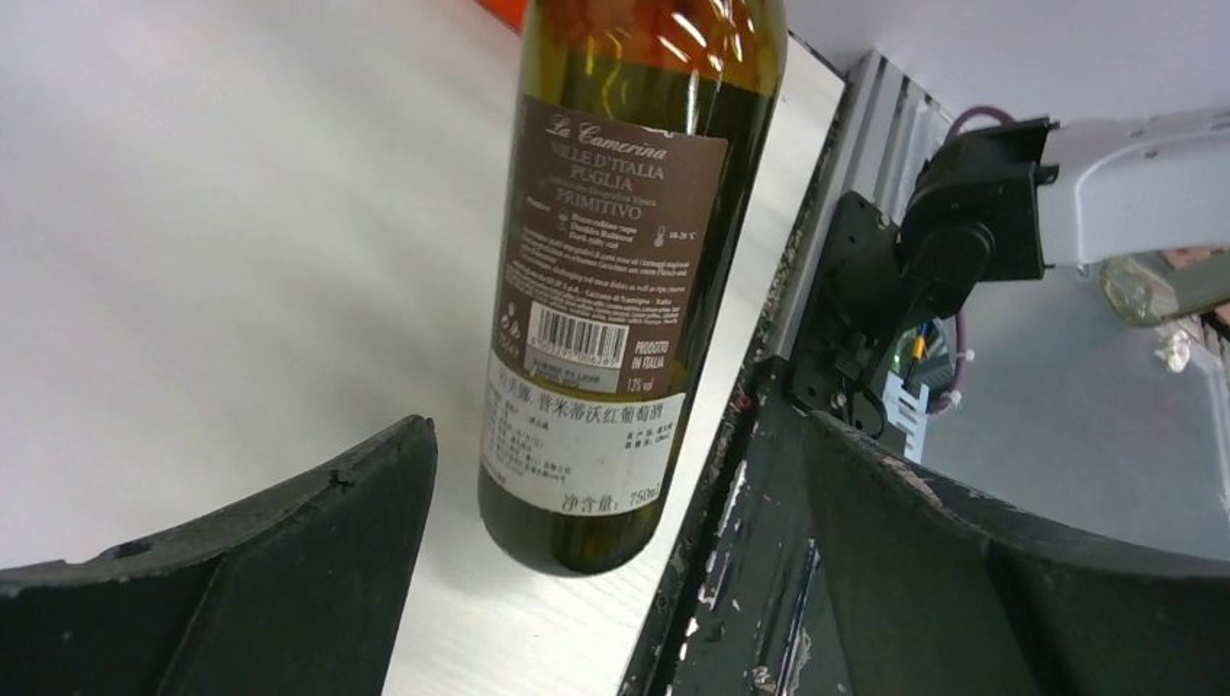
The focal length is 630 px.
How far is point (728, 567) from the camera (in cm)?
32.9
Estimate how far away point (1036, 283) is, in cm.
57.5
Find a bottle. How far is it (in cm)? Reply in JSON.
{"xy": [651, 73], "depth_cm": 15.0}
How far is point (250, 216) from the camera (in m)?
0.282
